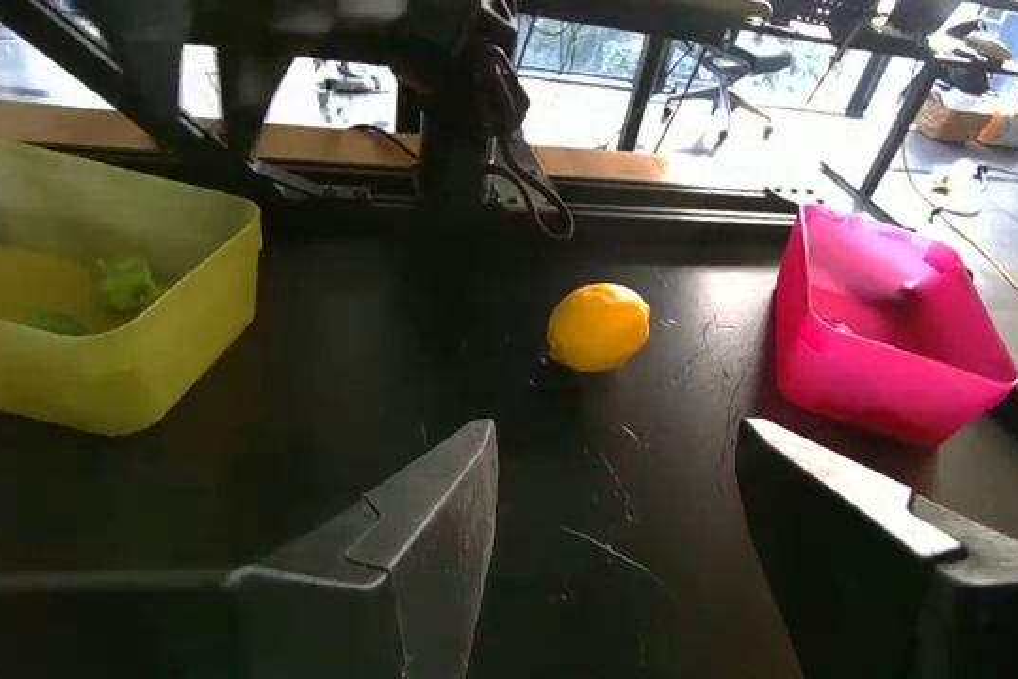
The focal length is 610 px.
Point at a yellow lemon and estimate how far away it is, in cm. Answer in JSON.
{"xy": [600, 317], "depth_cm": 34.8}
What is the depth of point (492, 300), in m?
0.418
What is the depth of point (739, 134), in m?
3.513
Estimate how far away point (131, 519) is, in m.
0.251
